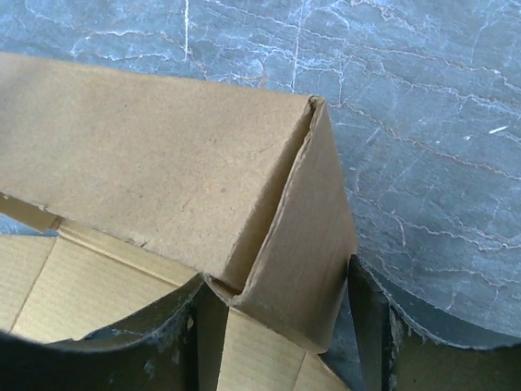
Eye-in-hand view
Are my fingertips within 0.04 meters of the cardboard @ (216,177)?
No
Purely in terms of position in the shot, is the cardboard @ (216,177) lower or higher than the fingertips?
Higher
